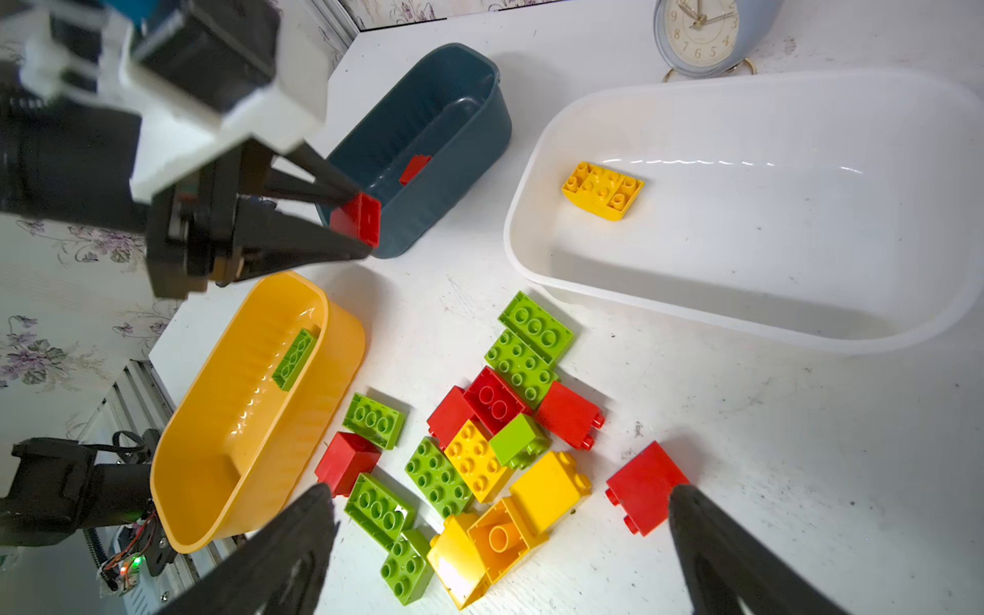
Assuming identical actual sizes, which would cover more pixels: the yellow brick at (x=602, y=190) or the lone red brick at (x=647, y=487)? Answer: The lone red brick.
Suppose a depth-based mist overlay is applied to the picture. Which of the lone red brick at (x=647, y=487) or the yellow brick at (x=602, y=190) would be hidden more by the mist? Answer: The yellow brick.
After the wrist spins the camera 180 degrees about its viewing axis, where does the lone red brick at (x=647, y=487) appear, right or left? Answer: Left.
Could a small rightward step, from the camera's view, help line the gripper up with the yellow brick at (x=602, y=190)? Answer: Yes.
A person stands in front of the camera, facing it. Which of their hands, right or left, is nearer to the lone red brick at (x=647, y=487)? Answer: Left.
